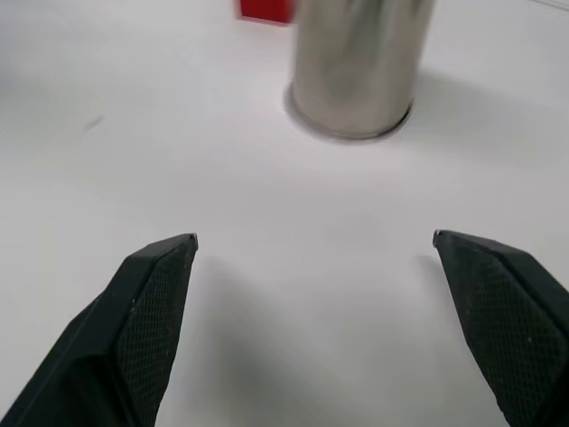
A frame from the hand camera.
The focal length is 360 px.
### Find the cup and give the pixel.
(358,58)

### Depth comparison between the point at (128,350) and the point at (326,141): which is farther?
The point at (326,141)

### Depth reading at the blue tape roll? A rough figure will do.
Not in the image

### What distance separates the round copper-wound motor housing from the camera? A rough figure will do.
Not visible

